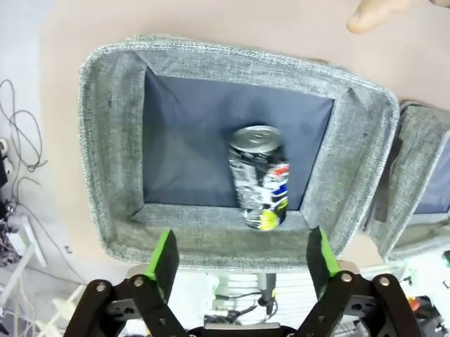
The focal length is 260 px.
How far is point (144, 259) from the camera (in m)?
0.264
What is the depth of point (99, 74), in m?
0.190
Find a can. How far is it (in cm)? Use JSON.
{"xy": [258, 161], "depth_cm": 25.3}
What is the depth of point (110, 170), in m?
0.268
